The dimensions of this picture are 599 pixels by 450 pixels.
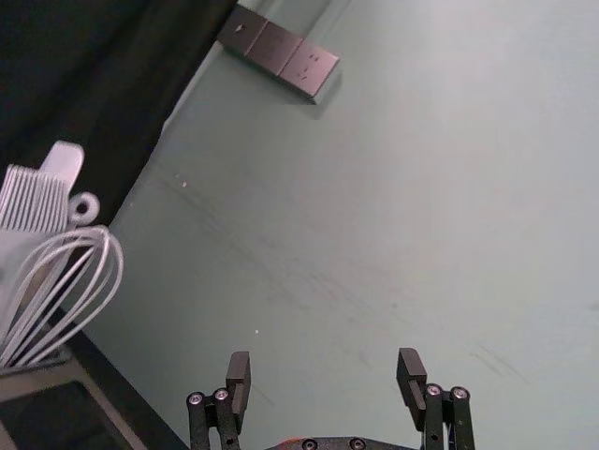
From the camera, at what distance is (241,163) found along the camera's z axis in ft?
2.527

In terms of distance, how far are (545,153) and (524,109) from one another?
8.4cm

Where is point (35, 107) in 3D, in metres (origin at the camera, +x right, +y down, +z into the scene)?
(-0.488, -0.219, 0.675)

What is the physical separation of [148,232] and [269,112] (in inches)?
14.69

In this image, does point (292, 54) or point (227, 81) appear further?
point (227, 81)

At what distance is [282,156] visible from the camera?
2.446 feet

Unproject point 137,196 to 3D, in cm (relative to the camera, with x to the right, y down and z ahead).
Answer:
(-36.9, -6.7, 83.6)

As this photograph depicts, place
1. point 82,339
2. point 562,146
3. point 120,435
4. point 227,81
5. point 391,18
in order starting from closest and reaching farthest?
point 120,435 → point 82,339 → point 562,146 → point 391,18 → point 227,81

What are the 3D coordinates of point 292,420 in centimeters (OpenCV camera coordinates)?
(-1.2, 36.7, 69.1)

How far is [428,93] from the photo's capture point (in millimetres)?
675

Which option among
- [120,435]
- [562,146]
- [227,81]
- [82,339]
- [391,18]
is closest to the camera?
[120,435]

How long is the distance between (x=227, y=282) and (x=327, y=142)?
0.345 m

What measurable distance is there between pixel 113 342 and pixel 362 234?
0.600 m

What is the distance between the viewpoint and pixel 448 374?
62.4cm

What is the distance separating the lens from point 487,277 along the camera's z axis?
621 mm

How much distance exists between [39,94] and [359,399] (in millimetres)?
803

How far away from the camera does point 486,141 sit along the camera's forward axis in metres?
0.640

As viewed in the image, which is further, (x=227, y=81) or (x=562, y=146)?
(x=227, y=81)

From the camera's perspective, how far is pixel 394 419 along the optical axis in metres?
0.641

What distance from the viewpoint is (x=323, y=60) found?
692mm

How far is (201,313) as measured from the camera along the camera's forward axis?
0.763 meters

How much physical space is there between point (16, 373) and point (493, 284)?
2.099ft

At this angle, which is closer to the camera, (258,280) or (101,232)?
(101,232)
